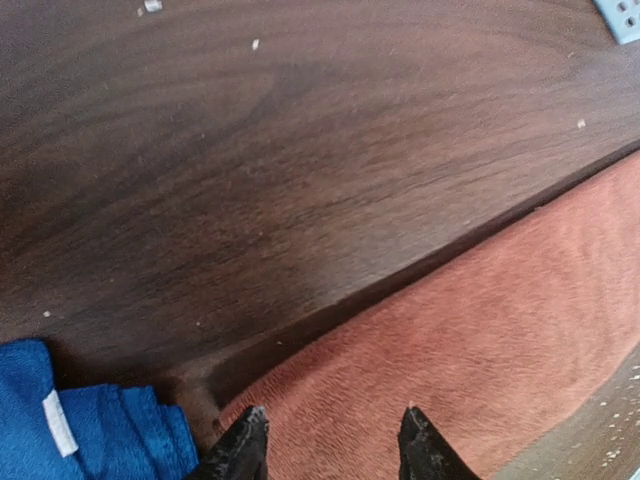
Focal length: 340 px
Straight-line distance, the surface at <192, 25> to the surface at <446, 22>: thirteen centimetres.
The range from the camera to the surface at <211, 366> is twelve centimetres.
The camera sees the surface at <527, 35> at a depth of sixteen centimetres.
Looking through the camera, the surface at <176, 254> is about twelve centimetres away.
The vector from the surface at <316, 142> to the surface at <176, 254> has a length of seven centimetres.
